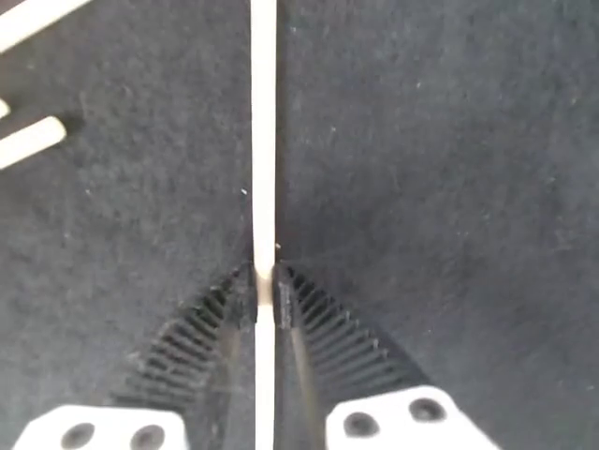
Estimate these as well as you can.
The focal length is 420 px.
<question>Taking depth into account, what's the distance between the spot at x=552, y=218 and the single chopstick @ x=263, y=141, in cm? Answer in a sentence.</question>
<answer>The vector from the spot at x=552, y=218 to the single chopstick @ x=263, y=141 has a length of 8.5cm.</answer>
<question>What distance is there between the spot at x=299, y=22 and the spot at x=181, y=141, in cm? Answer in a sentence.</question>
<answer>The vector from the spot at x=299, y=22 to the spot at x=181, y=141 has a length of 4.2cm.</answer>
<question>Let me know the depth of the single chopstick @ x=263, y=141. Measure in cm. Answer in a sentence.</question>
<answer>The estimated depth of the single chopstick @ x=263, y=141 from the camera is 11.2cm.</answer>
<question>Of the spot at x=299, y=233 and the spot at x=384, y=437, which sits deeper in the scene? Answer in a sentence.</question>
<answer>Comparing how far the spot at x=299, y=233 and the spot at x=384, y=437 are from the camera, the farther is the spot at x=299, y=233.</answer>
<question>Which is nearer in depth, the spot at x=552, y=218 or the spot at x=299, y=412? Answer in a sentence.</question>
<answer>Comparing the spot at x=552, y=218 and the spot at x=299, y=412, the smaller distance from the camera belongs to the spot at x=552, y=218.</answer>
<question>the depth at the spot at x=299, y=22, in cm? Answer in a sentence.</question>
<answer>The camera depth at the spot at x=299, y=22 is 10.4cm.</answer>
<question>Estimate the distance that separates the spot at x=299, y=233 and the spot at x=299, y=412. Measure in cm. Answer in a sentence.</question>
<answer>A straight line from the spot at x=299, y=233 to the spot at x=299, y=412 would be 6.4cm long.</answer>
